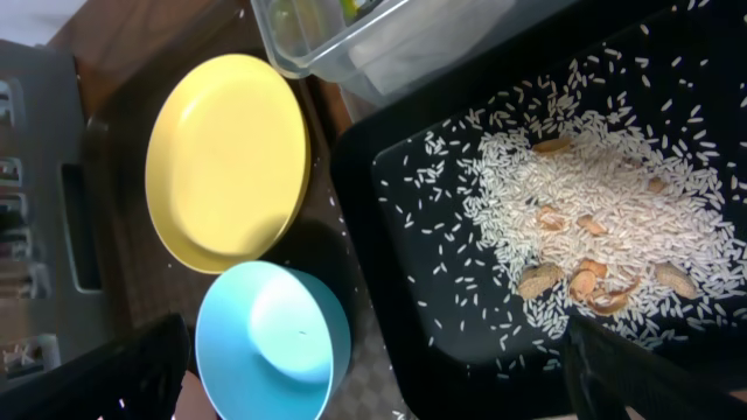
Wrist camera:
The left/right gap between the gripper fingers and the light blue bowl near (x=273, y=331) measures 7.7 cm left.
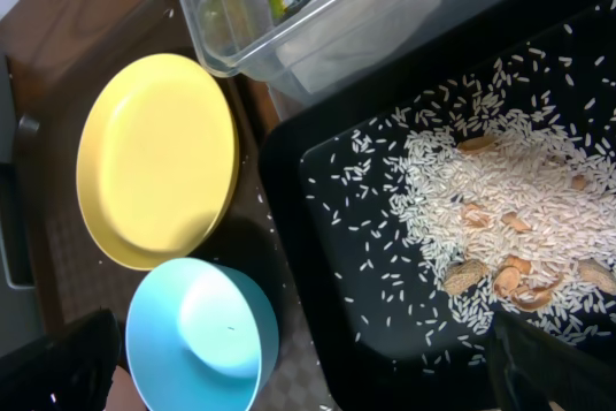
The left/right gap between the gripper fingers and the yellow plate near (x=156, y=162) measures 12.7 cm left.
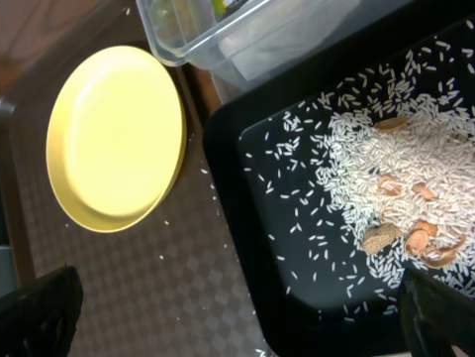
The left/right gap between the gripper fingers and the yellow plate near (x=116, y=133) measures 12.5 cm left.
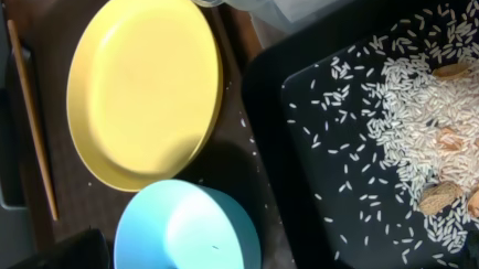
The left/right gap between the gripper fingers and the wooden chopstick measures 27.1 cm left.
